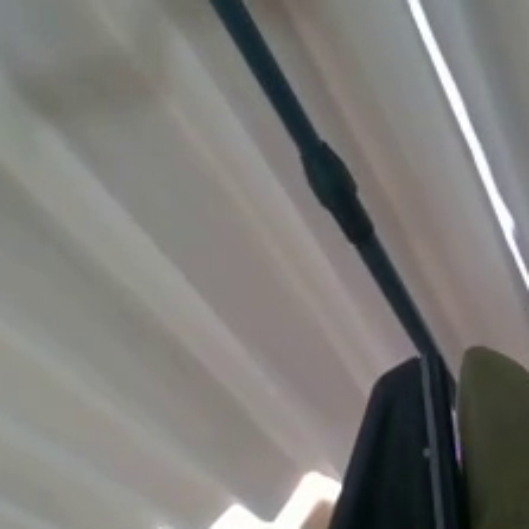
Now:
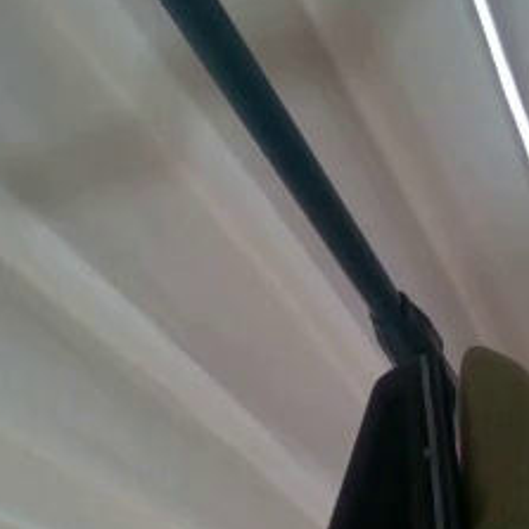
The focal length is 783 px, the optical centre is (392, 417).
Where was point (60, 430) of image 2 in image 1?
[62, 340]
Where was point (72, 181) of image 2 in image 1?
[79, 99]
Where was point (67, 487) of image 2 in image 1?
[66, 401]
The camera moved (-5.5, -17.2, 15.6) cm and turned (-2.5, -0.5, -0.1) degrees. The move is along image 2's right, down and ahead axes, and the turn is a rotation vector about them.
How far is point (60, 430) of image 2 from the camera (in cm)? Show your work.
Match in image 1: (62, 340)
Lens distortion: small
With the camera's turn undone = (62, 340) rotated by (2.5, 0.5, 0.1) degrees = (68, 305)
Parallax in y = 305 − 430 = -125 px
Pixels from centre = 305 − 417 = -112 px
Depth = (focal length × move down − pixels from centre × move ahead) ÷ parallax = (783 × (-17.2) − (-112) × 15.6) ÷ (-125) = (-13467.6 − (-1747.2)) ÷ (-125) = -11720.4 ÷ (-125) = 93.8 cm
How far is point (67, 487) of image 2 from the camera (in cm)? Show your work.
Match in image 1: (66, 401)
Lens distortion: small
With the camera's turn undone = (66, 401) rotated by (2.5, 0.5, 0.1) degrees = (73, 366)
Parallax in y = 366 − 487 = -121 px
Pixels from centre = 366 − 417 = -51 px
Depth = (focal length × move down − pixels from centre × move ahead) ÷ parallax = (783 × (-17.2) − (-51) × 15.6) ÷ (-121) = (-13467.6 − (-795.6)) ÷ (-121) = -12672 ÷ (-121) = 104.7 cm
